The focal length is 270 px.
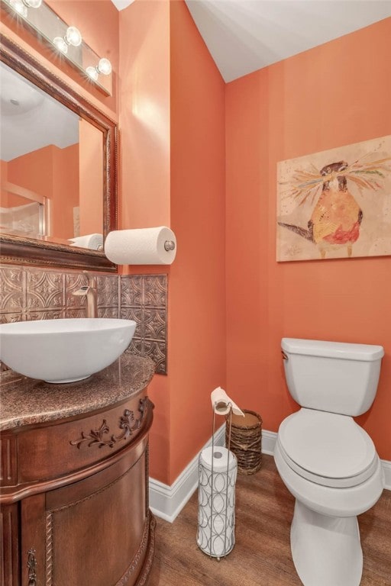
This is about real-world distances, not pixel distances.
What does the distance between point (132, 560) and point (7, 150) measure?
143 cm

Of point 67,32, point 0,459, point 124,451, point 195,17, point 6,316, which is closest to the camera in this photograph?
point 0,459

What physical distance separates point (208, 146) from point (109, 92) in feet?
1.98

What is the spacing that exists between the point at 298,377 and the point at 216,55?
1.99m

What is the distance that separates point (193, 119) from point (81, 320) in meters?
1.22

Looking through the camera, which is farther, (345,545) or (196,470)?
(196,470)

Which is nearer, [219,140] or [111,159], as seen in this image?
[111,159]

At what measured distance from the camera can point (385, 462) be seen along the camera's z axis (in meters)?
1.48

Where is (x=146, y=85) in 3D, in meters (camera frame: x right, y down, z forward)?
(-0.24, -1.03, 1.33)

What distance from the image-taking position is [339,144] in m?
1.54

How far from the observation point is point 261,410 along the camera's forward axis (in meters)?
1.79

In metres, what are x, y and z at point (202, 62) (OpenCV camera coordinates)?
(0.04, -1.35, 1.58)

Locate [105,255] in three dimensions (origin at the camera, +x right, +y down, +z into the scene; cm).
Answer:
(-44, -18, 133)

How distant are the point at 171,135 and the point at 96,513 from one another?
145 cm

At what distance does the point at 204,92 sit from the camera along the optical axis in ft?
5.24

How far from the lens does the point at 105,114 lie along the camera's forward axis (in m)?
1.34

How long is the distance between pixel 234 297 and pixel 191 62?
1375 millimetres

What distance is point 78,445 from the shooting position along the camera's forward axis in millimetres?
659

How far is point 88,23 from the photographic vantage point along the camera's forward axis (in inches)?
50.1

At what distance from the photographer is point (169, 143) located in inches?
49.8

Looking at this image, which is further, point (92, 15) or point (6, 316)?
point (92, 15)

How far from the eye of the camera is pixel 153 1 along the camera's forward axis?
1.33 meters

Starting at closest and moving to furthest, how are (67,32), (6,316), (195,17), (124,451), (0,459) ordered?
1. (0,459)
2. (124,451)
3. (6,316)
4. (67,32)
5. (195,17)
